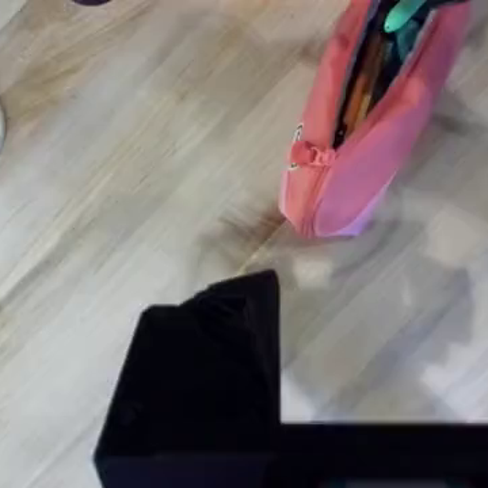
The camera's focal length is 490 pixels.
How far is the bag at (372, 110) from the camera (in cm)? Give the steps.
Physical span ≈ 8.6 cm
Edges: (313, 83), (419, 132)
Apparent span = √((419 - 313)² + (132 - 83)²) = 117 px
Depth = focal length · physical span / apparent span = 490 · 8.6 / 117 = 36.0 cm
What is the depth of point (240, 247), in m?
0.440
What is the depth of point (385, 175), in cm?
38.1
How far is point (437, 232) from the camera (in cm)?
42.9
